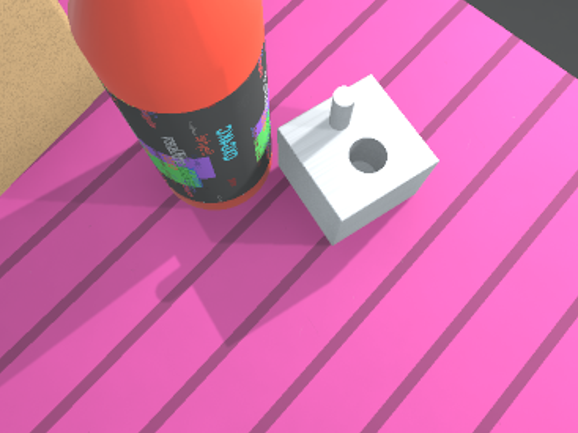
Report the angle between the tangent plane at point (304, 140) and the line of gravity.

Roughly 90 degrees.

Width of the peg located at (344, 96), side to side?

Roughly 1.1 cm.

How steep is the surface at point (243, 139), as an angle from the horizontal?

Roughly 90 degrees.

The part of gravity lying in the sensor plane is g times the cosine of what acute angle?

Roughly 75 degrees.

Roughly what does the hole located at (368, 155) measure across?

Roughly 2.0 cm.

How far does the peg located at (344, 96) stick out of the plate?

Roughly 2.7 cm.

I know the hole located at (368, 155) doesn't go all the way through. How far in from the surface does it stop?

Roughly 3.4 cm.

